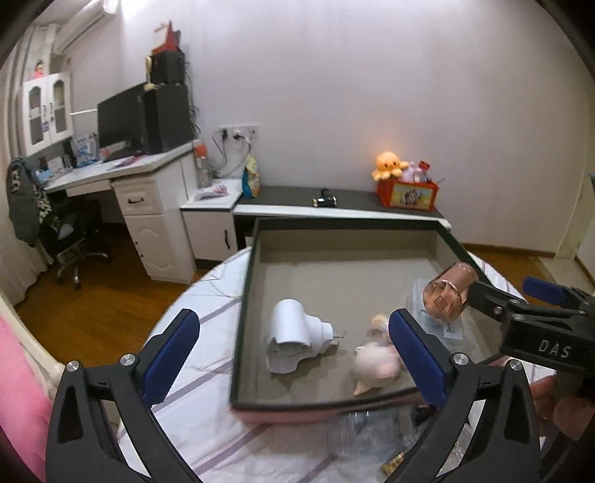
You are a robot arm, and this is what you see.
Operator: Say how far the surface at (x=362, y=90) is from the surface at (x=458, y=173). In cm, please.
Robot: 84.1cm.
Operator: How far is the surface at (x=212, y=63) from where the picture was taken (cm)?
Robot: 96.8cm.
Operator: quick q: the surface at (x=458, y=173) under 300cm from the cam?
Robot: Yes.
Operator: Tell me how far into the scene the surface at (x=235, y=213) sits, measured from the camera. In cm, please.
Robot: 111.7cm.
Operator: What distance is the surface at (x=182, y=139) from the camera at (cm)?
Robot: 109.8cm.
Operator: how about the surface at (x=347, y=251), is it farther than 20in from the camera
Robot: No.
